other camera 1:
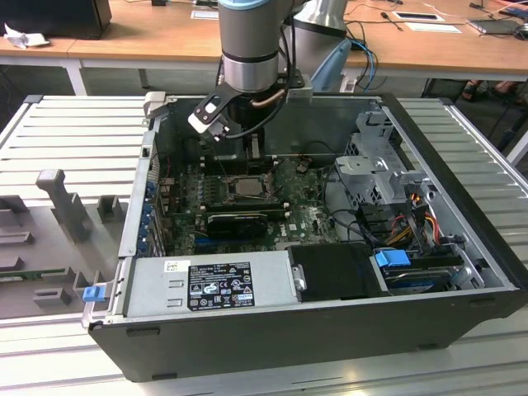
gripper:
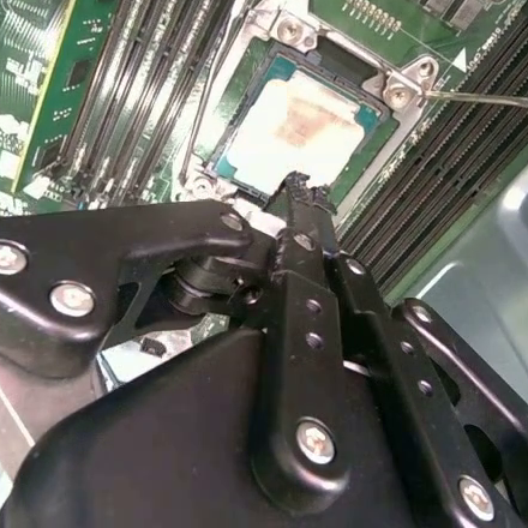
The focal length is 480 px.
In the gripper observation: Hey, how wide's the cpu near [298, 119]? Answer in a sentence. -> Edge to edge, the cpu near [298, 119] spans 4.3 centimetres.
